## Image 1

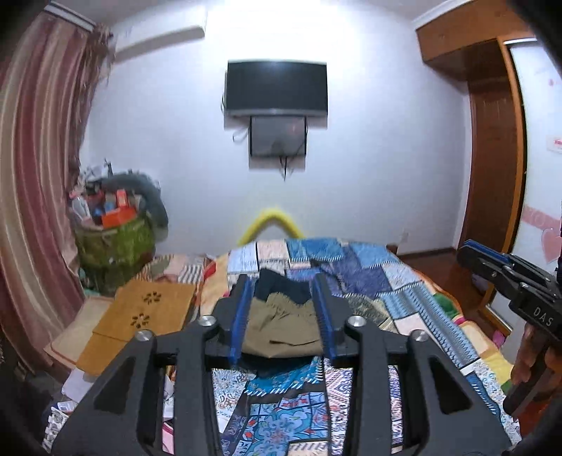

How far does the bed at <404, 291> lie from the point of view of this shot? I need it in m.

0.67 metres

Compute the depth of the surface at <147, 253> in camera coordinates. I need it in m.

1.44 metres

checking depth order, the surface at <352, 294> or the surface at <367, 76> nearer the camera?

the surface at <352, 294>

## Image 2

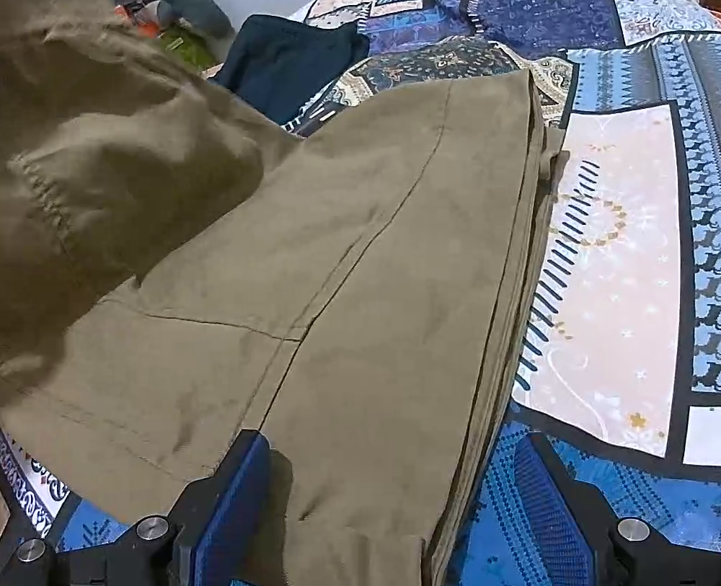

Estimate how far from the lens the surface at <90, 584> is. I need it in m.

0.06 metres

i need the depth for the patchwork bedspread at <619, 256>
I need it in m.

0.20 metres

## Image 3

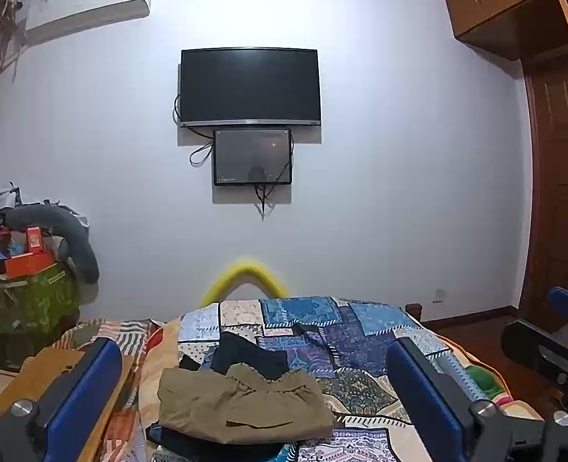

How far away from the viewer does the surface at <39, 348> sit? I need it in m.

1.19 metres

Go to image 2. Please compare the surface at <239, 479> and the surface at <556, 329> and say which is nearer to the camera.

the surface at <239, 479>

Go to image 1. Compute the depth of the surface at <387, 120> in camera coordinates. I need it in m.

1.51 metres

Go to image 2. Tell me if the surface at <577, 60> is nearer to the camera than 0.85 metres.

yes

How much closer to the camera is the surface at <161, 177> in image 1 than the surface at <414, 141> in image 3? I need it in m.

0.30 metres

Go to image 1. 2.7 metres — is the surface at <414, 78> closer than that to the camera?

yes

